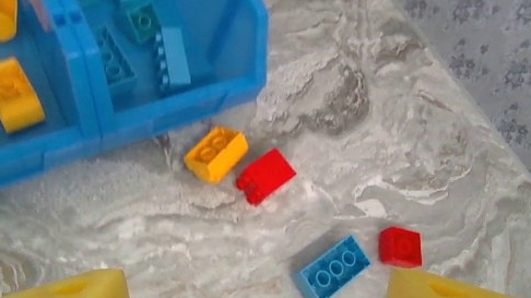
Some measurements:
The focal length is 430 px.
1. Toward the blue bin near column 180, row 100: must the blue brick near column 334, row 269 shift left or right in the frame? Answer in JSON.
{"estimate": "left"}
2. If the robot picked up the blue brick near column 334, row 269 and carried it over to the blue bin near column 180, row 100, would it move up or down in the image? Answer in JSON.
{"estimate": "up"}
